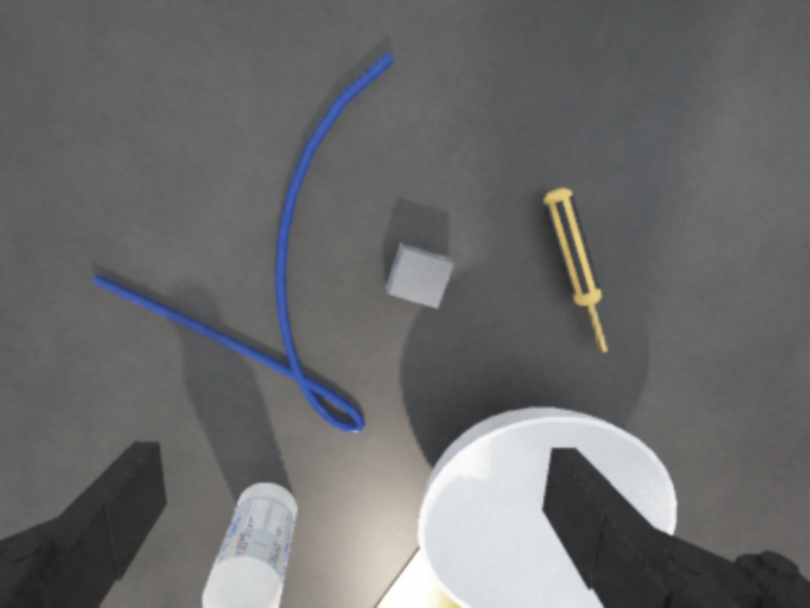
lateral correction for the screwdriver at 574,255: right: 14 centimetres
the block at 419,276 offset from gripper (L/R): right: 4 centimetres
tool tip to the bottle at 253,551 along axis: 12 centimetres
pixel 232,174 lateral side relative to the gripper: left
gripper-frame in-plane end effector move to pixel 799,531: right: 36 centimetres and down: 19 centimetres
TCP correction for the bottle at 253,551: left: 6 centimetres and down: 15 centimetres
